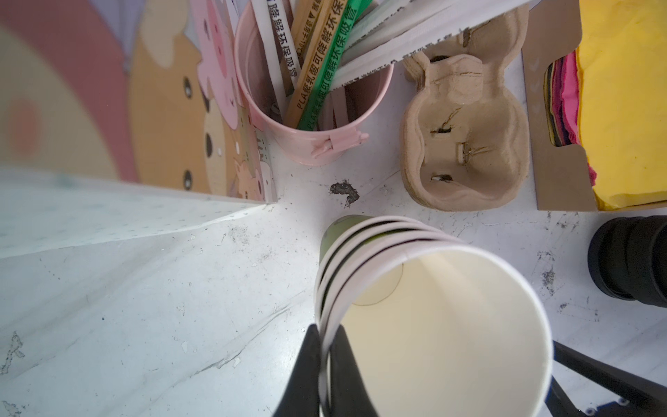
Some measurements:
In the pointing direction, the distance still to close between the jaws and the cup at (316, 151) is 11.0 cm.
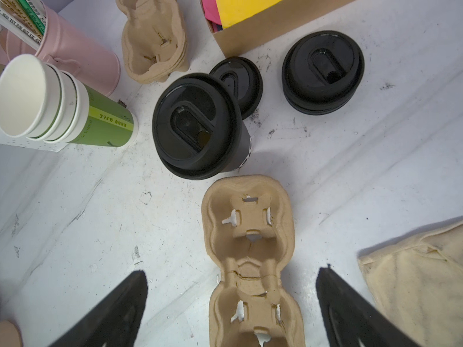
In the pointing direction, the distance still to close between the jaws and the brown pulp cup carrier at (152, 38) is 30.5 cm.
